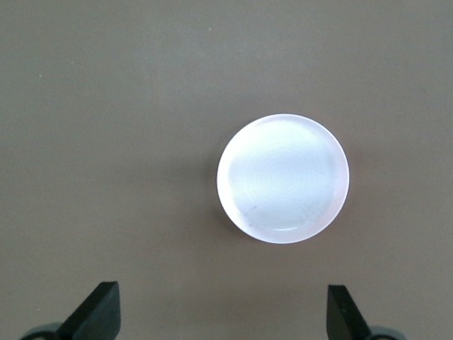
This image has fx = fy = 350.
### how to center the jaws on the plate at column 282, row 172? left or right, up or down, how much
Use m. Digits only. Use signs: + is right and up.
[0.061, 0.008]

### if the hand moves 0.44 meters straight ahead, does it still fall short of the plate at column 282, row 172
Write 1 for yes and 0 for no.
0

